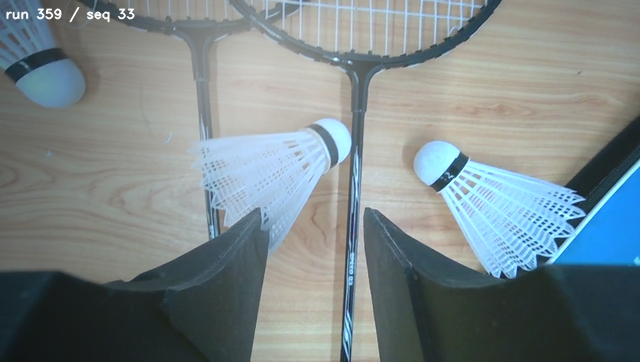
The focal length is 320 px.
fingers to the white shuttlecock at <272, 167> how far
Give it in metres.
Close to 0.03 meters.

